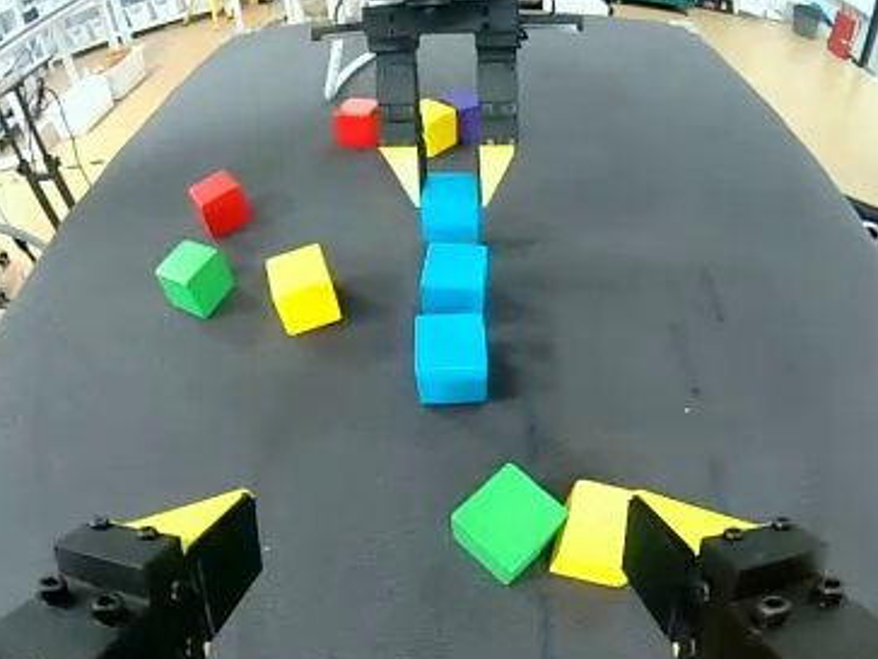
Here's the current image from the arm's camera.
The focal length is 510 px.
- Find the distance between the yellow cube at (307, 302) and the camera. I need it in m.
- about 0.25 m
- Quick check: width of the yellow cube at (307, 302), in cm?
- about 3 cm
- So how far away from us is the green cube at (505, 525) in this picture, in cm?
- about 16 cm
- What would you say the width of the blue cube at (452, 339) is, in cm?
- about 3 cm
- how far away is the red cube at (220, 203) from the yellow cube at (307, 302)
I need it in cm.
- about 12 cm
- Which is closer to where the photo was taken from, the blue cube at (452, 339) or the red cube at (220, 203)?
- the blue cube
